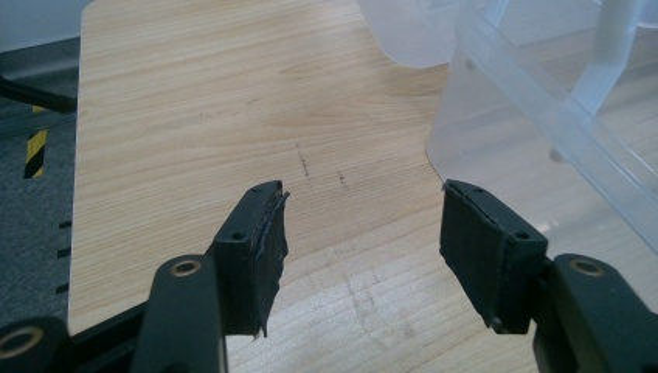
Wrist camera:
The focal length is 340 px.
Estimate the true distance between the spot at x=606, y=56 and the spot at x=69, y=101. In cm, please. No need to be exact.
133

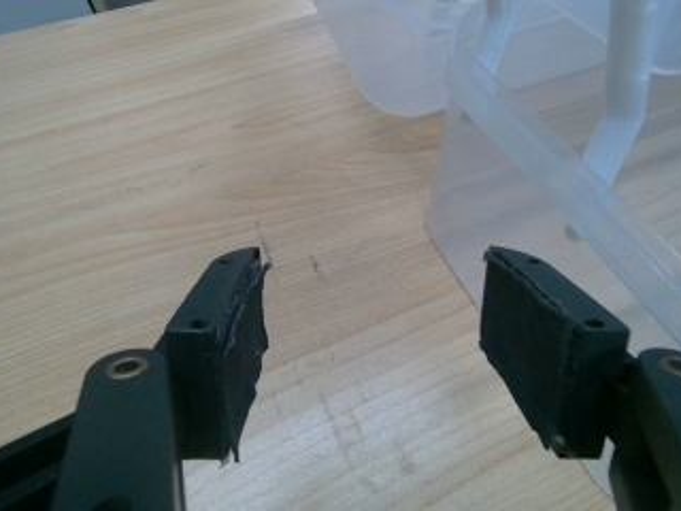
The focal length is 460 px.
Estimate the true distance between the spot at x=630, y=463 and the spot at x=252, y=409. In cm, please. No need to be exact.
15

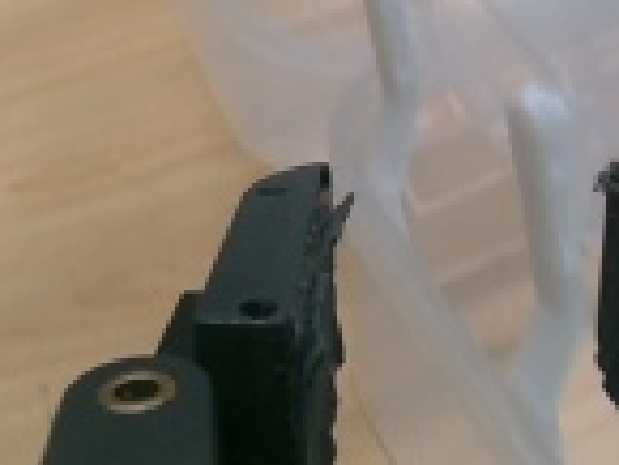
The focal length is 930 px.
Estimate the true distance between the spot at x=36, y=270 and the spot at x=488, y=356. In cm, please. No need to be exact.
18

